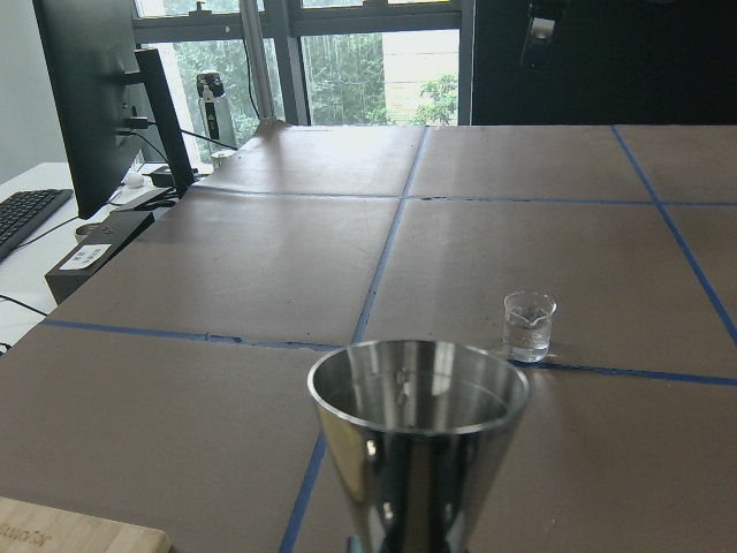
Input: Which is closer to the camera if you compare pixel (x=289, y=391) and pixel (x=597, y=216)?
Output: pixel (x=289, y=391)
Input: Which is closer to the camera if you compare pixel (x=31, y=245) and pixel (x=574, y=505)?
Output: pixel (x=574, y=505)
Input: Which is closer to the camera if you compare pixel (x=115, y=236) and pixel (x=221, y=88)?
Output: pixel (x=115, y=236)
Input: I'd like the distance from the camera to pixel (x=568, y=201). Give it in millimeters.
Output: 862
